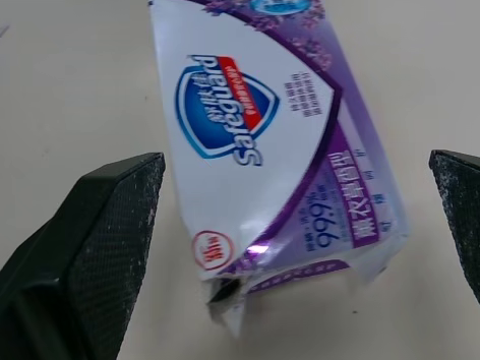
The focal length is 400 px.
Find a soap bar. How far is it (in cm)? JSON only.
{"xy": [288, 191], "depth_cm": 9.9}
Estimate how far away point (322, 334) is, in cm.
11.1
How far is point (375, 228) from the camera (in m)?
0.097
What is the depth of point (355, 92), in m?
0.120
